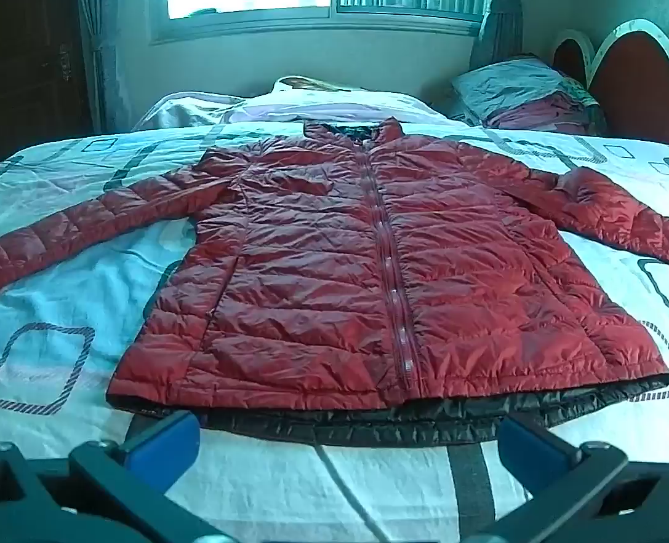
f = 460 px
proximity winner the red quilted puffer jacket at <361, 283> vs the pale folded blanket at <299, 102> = red quilted puffer jacket
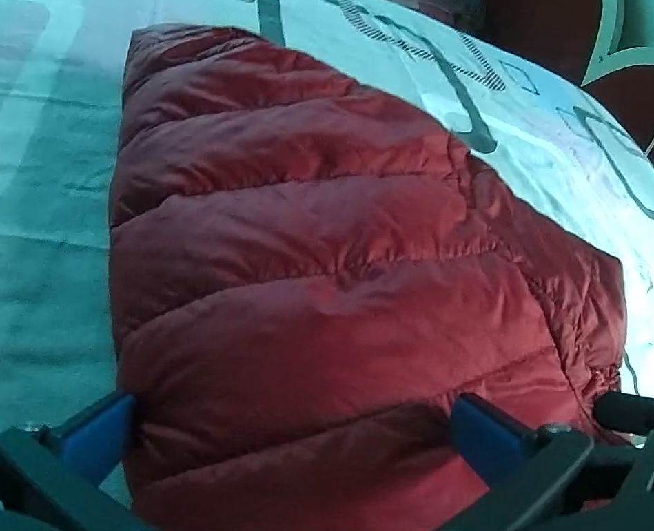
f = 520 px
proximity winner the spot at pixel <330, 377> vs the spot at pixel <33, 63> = spot at pixel <330, 377>
